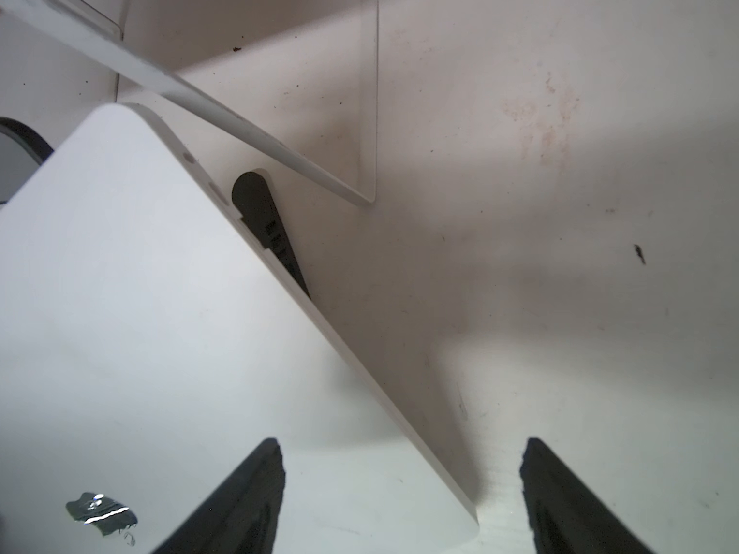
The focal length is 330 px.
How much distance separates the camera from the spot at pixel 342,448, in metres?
About 0.137 metres.
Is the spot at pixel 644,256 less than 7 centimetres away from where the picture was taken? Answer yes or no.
no
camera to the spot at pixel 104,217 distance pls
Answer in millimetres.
Its depth is about 111 millimetres.
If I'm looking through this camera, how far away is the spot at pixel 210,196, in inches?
That's 4.1 inches.
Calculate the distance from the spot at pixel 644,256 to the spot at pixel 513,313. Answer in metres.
Just about 0.066 metres.
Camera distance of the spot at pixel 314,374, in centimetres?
I'd say 12.4 centimetres.
